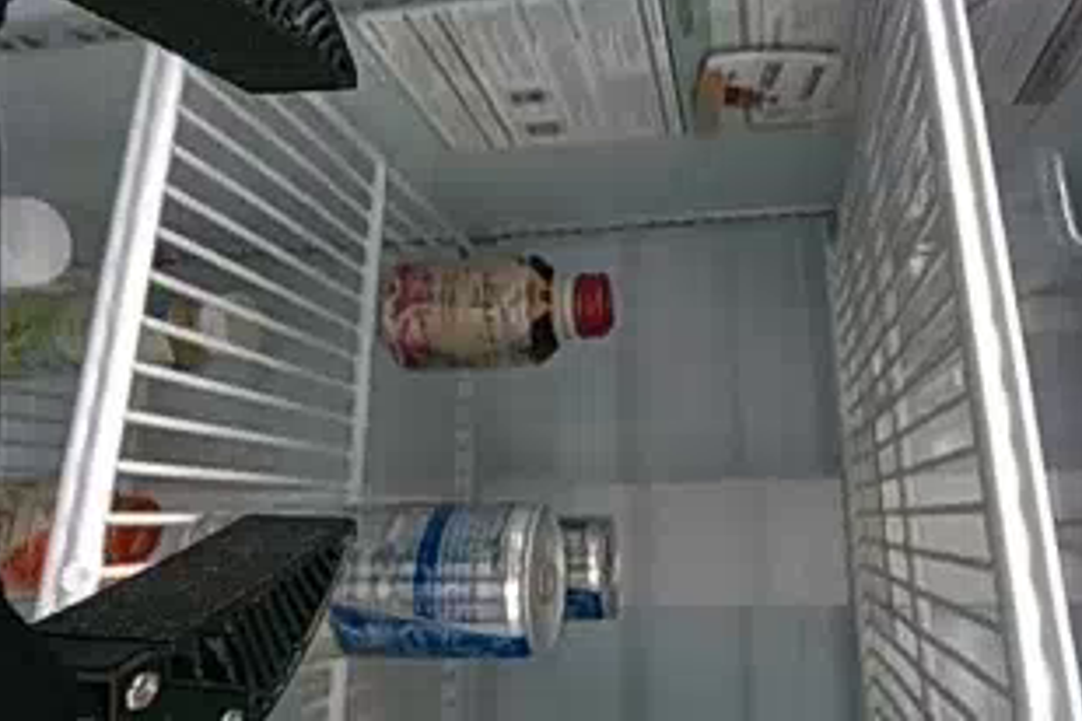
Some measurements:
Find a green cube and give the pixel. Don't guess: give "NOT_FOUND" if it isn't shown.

NOT_FOUND

Set the gripper width for the bottle at [477, 313]: how wide is it? I need it in millimeters. Don't guess: give "NOT_FOUND" if it isn't shown.

62 mm

